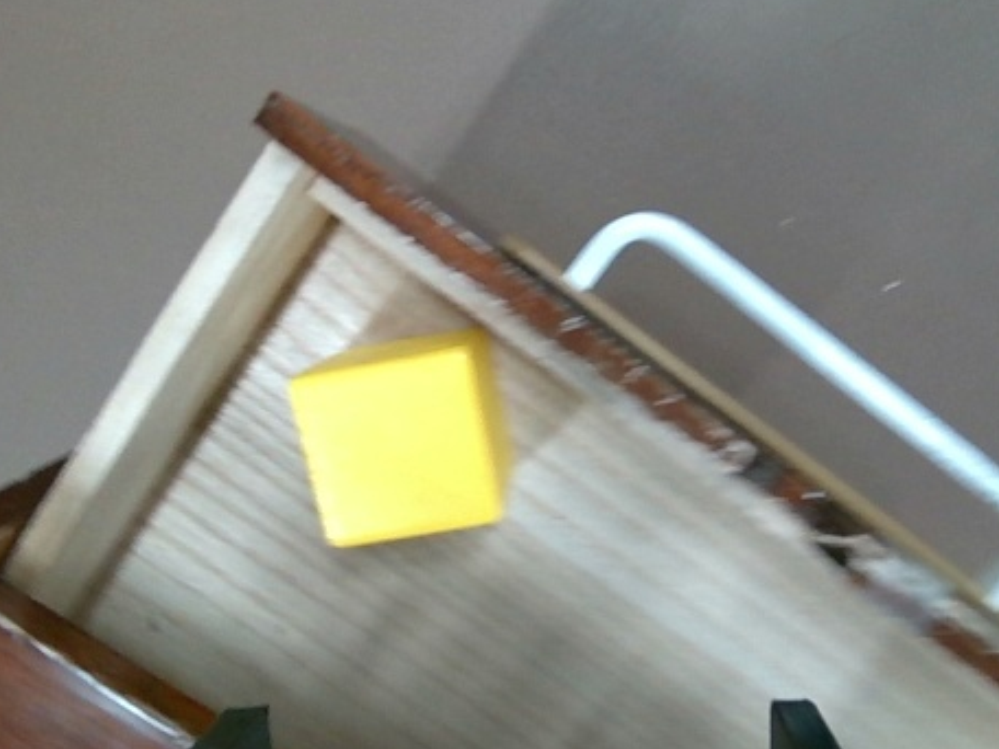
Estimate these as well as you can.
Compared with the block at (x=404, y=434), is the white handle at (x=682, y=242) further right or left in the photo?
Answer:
Right.
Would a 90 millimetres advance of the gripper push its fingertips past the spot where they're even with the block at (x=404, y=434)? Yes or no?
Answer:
Yes.
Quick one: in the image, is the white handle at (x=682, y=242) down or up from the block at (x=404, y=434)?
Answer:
Up.
